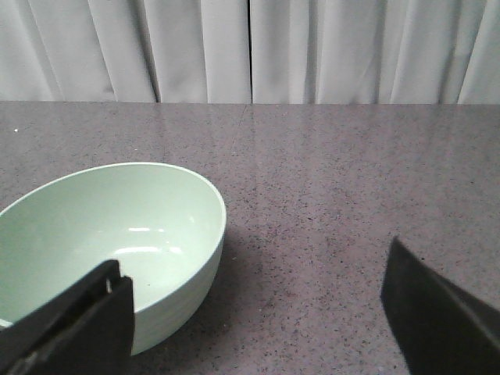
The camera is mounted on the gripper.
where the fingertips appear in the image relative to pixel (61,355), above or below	above
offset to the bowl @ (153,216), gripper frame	left 105 mm; down 112 mm; forward 272 mm
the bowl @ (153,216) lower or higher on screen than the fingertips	higher
